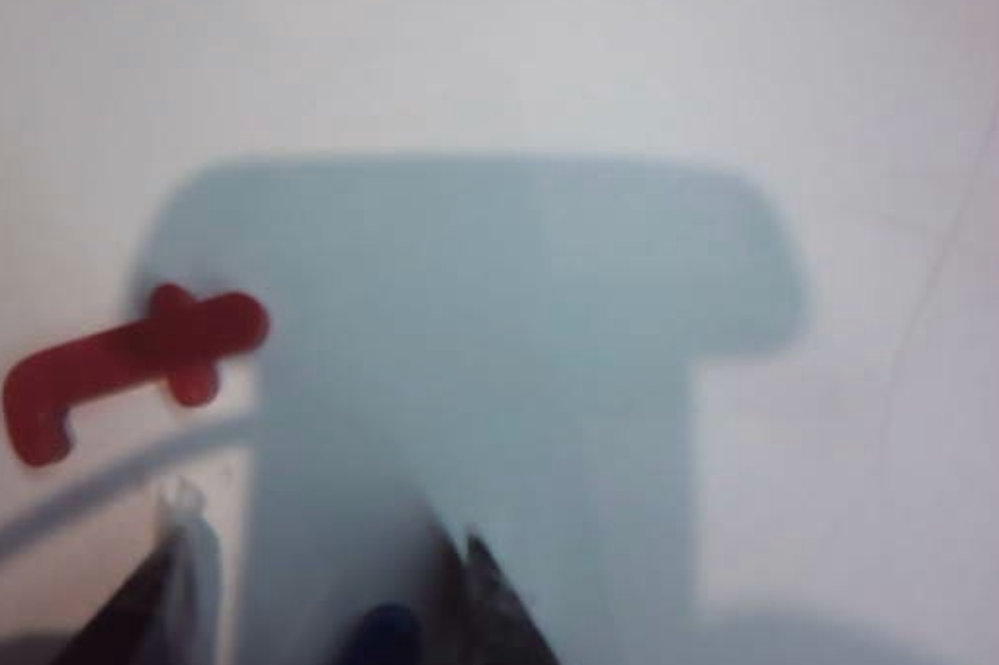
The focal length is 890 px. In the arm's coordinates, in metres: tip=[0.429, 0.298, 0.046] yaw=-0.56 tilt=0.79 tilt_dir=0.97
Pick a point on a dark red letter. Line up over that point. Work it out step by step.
Dark red letter: pixel (131, 366)
Going straight down, the gripper lands at: (328, 539)
Gap right in the image ≈ -0.023 m
Gap up in the image ≈ 0.020 m
Image right, in the arm's axes = (cos(yaw), sin(yaw)) = (cos(-0.56), sin(-0.56)) = (0.847, -0.531)
Image up, in the arm's axes = (-sin(yaw), cos(yaw)) = (0.531, 0.847)
Move = gap right × image right + gap up × image up = -0.023 × (0.847, -0.531) + 0.020 × (0.531, 0.847) = (-0.009, 0.029) m
New position = tip + move = (0.429, 0.298) + (-0.009, 0.029) = (0.420, 0.327) m
Distance to move = √((-0.009)² + 0.029²) = 0.030 m
Lined up before moving (within 0.02 m)? 0.030 ≥ 0.02, so no
